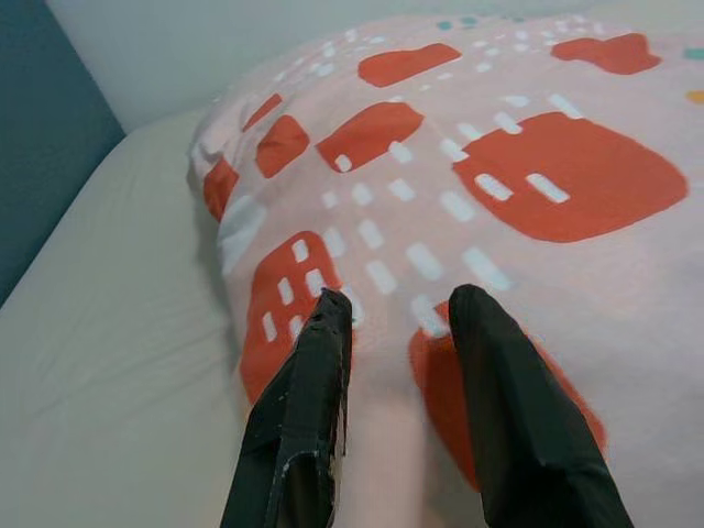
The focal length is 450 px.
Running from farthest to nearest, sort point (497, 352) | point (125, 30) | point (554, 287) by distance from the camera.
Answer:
1. point (125, 30)
2. point (554, 287)
3. point (497, 352)

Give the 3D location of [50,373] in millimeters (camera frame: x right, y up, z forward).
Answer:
(-283, -103, 410)

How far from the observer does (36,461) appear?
0.340 meters

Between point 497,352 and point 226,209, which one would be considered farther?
point 226,209

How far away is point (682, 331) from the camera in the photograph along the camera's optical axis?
119 mm

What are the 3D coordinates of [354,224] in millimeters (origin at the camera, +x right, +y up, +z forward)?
(0, 15, 181)

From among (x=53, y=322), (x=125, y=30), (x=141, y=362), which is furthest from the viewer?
(x=125, y=30)

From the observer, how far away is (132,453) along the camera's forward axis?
323 millimetres

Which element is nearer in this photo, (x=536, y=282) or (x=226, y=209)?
(x=536, y=282)

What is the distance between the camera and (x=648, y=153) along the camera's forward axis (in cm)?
16.1

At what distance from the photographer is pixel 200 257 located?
1.603 feet

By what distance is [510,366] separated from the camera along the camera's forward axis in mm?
74

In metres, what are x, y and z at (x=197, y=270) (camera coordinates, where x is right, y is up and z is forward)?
(-0.168, -0.008, 0.475)

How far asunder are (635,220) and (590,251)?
0.020m

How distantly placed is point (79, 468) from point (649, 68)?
17.17 inches

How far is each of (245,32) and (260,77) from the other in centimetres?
48.8

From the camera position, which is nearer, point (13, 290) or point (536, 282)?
point (536, 282)

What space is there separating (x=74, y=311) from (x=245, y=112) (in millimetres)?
295

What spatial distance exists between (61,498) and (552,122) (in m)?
0.386

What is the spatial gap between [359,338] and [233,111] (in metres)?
0.297

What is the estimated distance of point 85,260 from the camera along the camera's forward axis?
54.4 centimetres

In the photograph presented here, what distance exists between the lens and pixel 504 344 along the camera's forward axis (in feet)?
0.261

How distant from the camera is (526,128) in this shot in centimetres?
18.6
